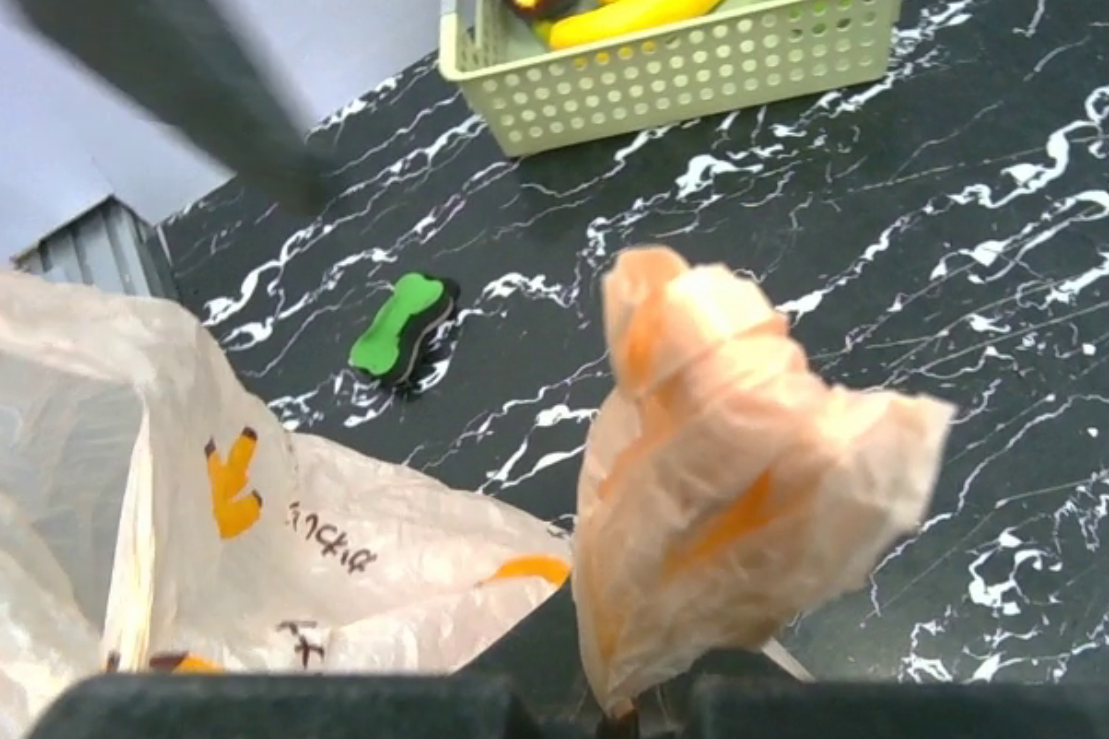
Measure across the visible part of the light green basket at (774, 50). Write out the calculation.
Physical span ~ 28.5 cm
Opposite edges: (443, 71), (883, 71)
Span in pixels = 883 - 443 = 440 px
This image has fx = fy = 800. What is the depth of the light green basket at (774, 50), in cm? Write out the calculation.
Distance from the camera = focal length * physical span / span in pixels = 800 * 28.5 / 440 = 51.8 cm
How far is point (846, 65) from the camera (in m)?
0.516
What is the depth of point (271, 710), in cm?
3.4
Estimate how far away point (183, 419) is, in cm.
20.4
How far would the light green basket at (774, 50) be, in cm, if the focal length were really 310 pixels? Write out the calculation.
Distance from the camera = focal length * physical span / span in pixels = 310 * 28.5 / 440 = 20.1 cm
